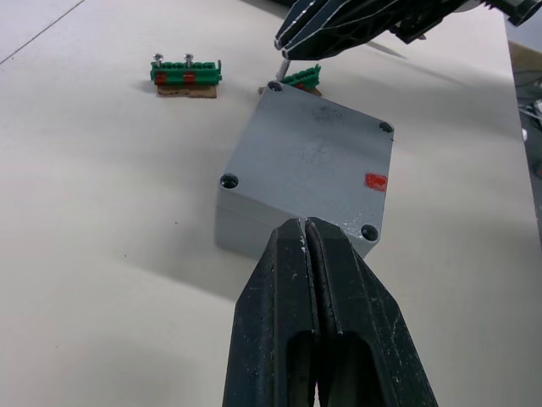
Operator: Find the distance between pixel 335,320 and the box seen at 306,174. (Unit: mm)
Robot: 92
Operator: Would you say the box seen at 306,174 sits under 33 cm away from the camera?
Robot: Yes
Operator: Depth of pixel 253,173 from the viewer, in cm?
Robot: 13.8
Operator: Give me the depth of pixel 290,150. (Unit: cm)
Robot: 14.8
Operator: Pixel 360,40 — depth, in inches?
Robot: 6.0
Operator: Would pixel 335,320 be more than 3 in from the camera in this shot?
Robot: No
